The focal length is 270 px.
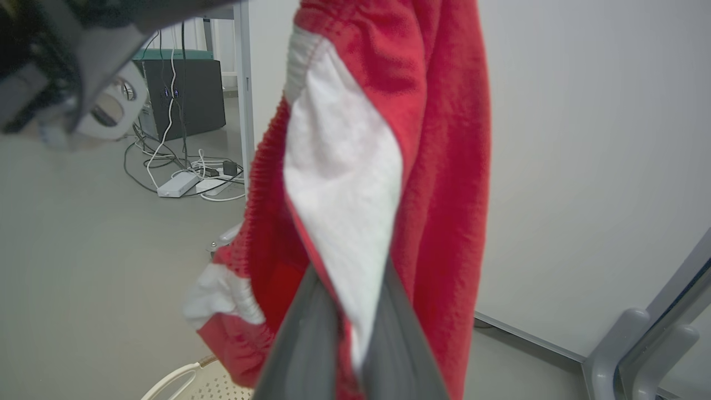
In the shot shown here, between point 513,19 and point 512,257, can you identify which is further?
point 512,257

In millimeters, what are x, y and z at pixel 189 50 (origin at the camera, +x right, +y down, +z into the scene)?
(-965, -878, 1580)

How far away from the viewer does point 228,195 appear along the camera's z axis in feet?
3.807

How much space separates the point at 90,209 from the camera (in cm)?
98.4

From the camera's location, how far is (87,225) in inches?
35.55

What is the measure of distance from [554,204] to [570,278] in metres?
0.160

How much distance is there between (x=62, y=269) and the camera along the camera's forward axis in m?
0.724

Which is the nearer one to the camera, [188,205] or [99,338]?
[99,338]

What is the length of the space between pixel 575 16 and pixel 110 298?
1109 mm

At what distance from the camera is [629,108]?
15.15 inches

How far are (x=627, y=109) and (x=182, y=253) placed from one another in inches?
42.52

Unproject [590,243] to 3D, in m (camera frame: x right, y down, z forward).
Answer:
(0.430, 0.080, 0.475)

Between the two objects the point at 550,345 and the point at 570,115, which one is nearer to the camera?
the point at 570,115

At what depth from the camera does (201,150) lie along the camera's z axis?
65.30 inches

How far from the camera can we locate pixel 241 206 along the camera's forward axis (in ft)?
3.595

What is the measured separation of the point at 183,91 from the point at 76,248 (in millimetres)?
1140

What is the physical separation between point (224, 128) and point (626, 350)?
2365 mm

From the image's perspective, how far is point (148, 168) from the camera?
1307mm

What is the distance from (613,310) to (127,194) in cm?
157.1

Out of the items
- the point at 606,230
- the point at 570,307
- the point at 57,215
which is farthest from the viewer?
the point at 57,215

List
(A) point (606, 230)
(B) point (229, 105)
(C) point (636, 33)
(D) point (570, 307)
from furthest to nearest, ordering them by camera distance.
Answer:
(B) point (229, 105) > (D) point (570, 307) > (A) point (606, 230) > (C) point (636, 33)

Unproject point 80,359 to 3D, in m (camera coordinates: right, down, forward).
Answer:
(-0.557, 0.330, 0.523)

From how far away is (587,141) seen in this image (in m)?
0.425
